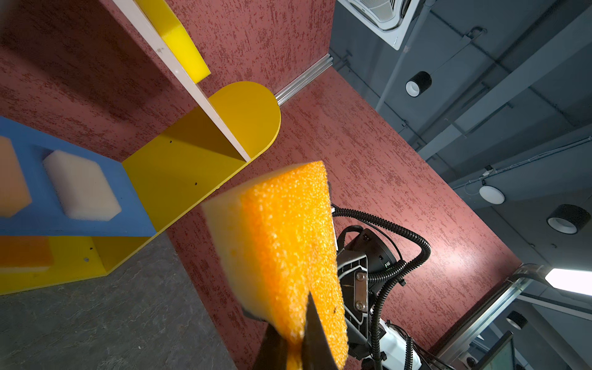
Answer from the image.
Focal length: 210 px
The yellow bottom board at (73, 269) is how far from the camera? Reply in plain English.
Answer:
The yellow bottom board at (73, 269) is at a depth of 40.4 centimetres.
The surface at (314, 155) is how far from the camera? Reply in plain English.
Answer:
The surface at (314, 155) is at a depth of 84.9 centimetres.
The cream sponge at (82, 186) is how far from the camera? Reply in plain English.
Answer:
The cream sponge at (82, 186) is at a depth of 33.0 centimetres.
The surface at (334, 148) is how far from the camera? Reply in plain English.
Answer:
The surface at (334, 148) is at a depth of 84.7 centimetres.
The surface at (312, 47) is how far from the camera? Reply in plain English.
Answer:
The surface at (312, 47) is at a depth of 81.1 centimetres.
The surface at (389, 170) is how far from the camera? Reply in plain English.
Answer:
The surface at (389, 170) is at a depth of 80.4 centimetres.
